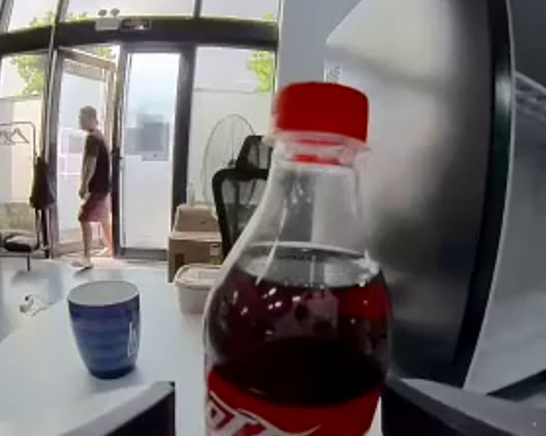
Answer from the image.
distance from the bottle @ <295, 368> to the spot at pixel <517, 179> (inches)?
22.2 inches
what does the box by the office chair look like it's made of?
cardboard
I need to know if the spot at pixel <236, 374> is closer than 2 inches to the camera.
No
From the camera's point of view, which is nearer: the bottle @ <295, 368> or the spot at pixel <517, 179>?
The bottle @ <295, 368>
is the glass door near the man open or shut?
open
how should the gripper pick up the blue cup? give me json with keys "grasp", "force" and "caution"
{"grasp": "close around the sides of the cup, keeping it upright", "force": "gentle but firm", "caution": "don't tip it, there might be something inside"}
